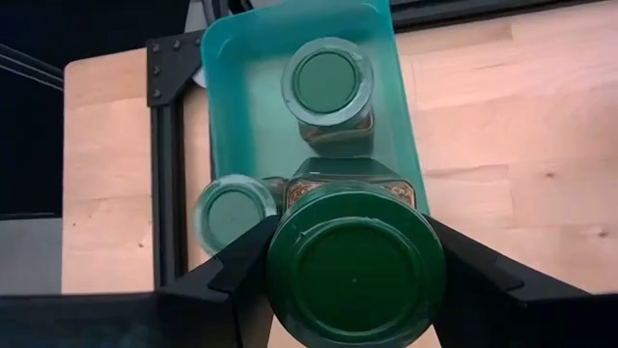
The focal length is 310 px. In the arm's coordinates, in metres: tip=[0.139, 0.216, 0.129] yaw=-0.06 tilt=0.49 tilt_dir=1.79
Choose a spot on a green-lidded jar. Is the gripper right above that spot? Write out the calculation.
Green-lidded jar: at (354, 266)
Where the gripper would land: (340, 231)
Gap right in the picture ≈ 0.005 m
Gap up in the picture ≈ -0.007 m
Picture right, in the arm's axes = (cos(yaw), sin(yaw)) = (cos(-0.06), sin(-0.06)) = (0.998, -0.060)
Picture up, in the arm's axes = (-sin(yaw), cos(yaw)) = (0.060, 0.998)
Move = gap right · picture right + gap up · picture up = 0.005 · (0.998, -0.060) + (-0.007) · (0.060, 0.998) = (0.005, -0.007) m
Target = tip + move = (0.139, 0.216) + (0.005, -0.007) = (0.144, 0.209) m
Distance to move = √(0.005² + (-0.007)²) = 0.009 m
Lined up (within 0.02 m)? 0.009 < 0.02, so yes
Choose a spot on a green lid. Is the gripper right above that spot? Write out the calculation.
Green lid: at (235, 204)
Where the gripper would land: (340, 231)
Gap right in the picture ≈ -0.053 m
Gap up in the picture ≈ 0.011 m
Picture right, in the arm's axes = (cos(yaw), sin(yaw)) = (cos(-0.06), sin(-0.06)) = (0.998, -0.060)
Picture up, in the arm's axes = (-sin(yaw), cos(yaw)) = (0.060, 0.998)
Move = gap right · picture right + gap up · picture up = -0.053 · (0.998, -0.060) + 0.011 · (0.060, 0.998) = (-0.052, 0.014) m
Target = tip + move = (0.139, 0.216) + (-0.052, 0.014) = (0.087, 0.230) m
Distance to move = √((-0.052)² + 0.014²) = 0.054 m
Lined up (within 0.02 m)? 0.054 ≥ 0.02, so no
